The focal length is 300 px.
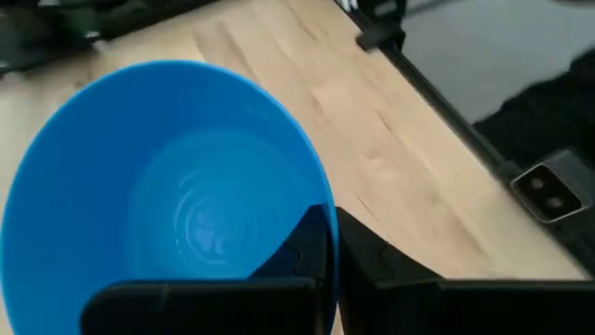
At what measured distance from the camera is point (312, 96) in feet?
1.107

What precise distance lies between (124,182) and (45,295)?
5.0 cm

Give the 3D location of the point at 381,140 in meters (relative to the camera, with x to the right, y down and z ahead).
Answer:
(0.083, -0.031, 0.307)

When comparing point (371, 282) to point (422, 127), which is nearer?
point (371, 282)

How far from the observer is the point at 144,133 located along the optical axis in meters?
0.130

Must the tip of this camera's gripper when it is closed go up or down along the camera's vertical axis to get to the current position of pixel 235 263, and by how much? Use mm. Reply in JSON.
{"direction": "down", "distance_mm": 22}

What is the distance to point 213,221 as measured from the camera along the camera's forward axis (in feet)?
0.451

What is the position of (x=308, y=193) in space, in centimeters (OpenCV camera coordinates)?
(0.3, 0.9, 11.8)

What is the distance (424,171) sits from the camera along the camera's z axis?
288 mm

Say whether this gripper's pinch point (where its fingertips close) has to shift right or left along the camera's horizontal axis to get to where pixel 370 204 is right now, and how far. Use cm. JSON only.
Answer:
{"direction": "right", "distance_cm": 5.4}

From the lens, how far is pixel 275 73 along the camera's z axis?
0.356 meters

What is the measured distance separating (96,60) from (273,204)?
1.286 feet

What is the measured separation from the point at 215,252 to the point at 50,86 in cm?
38.3

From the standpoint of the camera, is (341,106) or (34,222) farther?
(341,106)

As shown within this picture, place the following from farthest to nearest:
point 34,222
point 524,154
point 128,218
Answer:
1. point 524,154
2. point 128,218
3. point 34,222

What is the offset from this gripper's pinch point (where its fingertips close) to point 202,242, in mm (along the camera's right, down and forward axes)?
(-55, 14, 27)

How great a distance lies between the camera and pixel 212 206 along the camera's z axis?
0.138m

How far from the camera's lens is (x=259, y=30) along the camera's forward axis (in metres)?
0.393

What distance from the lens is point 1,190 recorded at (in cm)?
30.4

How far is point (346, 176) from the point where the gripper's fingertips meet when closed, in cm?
18.4

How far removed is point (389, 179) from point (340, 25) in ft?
0.735

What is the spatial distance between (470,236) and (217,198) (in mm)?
226

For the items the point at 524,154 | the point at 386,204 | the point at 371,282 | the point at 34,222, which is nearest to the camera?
the point at 371,282

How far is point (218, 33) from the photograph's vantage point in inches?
15.56

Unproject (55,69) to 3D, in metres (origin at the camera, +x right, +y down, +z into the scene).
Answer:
(-0.313, -0.129, 0.381)

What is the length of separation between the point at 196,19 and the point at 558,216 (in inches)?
18.11

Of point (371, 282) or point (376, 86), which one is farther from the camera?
point (376, 86)
